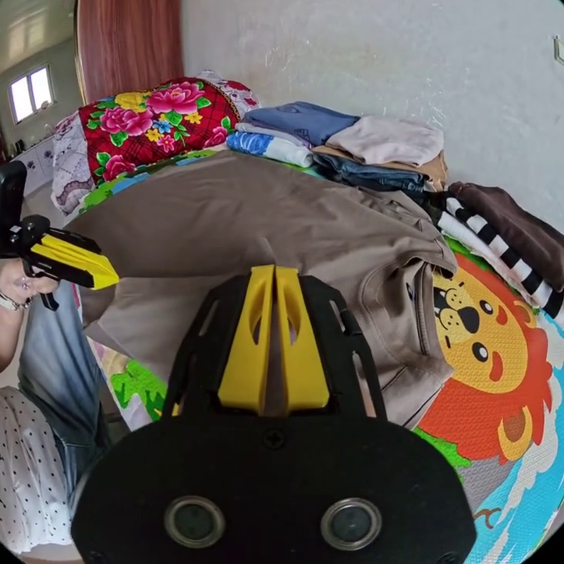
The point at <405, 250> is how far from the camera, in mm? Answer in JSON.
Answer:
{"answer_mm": 384}
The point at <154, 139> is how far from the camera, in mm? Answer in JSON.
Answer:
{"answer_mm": 715}
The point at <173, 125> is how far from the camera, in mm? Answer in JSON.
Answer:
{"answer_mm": 762}
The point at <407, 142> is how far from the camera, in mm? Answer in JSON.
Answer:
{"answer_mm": 529}
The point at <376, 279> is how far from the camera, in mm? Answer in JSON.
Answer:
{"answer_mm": 352}
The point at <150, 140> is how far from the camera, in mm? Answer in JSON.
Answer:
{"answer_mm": 708}
